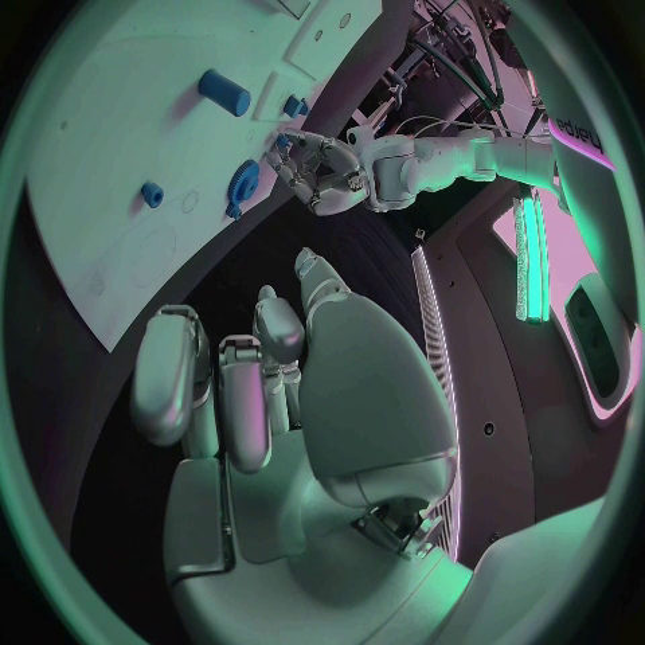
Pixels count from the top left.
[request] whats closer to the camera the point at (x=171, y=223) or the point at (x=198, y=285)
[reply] point at (x=171, y=223)
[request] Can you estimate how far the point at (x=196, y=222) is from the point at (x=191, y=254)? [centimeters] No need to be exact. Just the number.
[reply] 5
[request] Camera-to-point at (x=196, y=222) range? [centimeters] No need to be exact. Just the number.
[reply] 19
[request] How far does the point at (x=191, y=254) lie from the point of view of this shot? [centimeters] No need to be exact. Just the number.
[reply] 22
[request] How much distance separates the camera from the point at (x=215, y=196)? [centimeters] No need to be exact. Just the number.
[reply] 20
